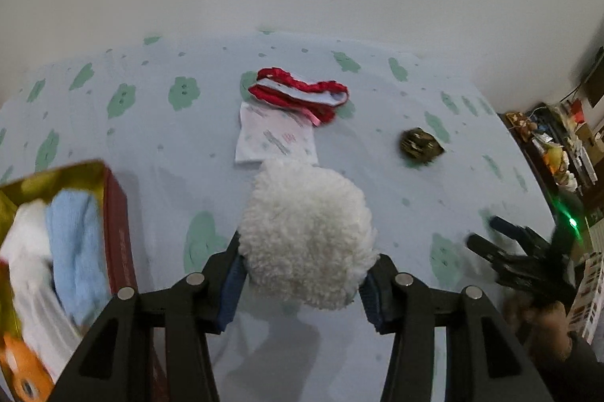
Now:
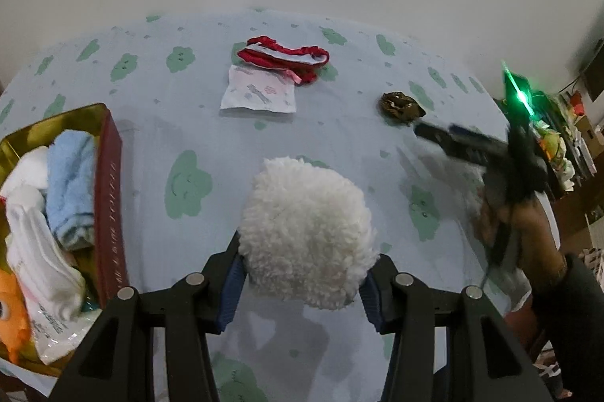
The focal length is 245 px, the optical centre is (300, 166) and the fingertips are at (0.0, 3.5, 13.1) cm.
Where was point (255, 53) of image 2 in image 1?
[269, 90]
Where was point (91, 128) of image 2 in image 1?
[91, 182]
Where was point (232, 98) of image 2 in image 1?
[248, 148]
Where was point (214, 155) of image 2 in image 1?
[234, 217]
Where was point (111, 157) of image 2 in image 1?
[118, 225]
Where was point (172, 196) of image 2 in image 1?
[191, 264]
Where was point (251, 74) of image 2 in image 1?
[266, 116]
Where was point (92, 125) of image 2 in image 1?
[91, 179]
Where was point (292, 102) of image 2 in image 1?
[312, 150]
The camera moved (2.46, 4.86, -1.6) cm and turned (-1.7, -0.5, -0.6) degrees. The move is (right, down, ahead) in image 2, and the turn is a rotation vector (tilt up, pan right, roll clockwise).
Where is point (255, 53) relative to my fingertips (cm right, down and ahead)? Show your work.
Match in image 1: (269, 90)
Lens distortion: too large to triangulate
Depth by eye ≈ 28.8 cm
Right of the camera ≈ -5.8 cm
Down from the camera ≈ -14.6 cm
From the fingertips = (right, down, depth) - fingertips = (-5.8, -14.6, 28.8) - (0.0, 3.5, 13.1) = (-5.8, -18.1, 15.7) cm
Would closing now pinch that exact spot? no
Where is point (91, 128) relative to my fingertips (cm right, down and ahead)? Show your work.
Match in image 1: (91, 182)
Lens distortion: too large to triangulate
Depth by eye ≈ 17.8 cm
Right of the camera ≈ -21.1 cm
Down from the camera ≈ -3.8 cm
From the fingertips = (right, down, depth) - fingertips = (-21.1, -3.8, 17.8) - (0.0, 3.5, 13.1) = (-21.1, -7.3, 4.7) cm
Would closing now pinch that exact spot? no
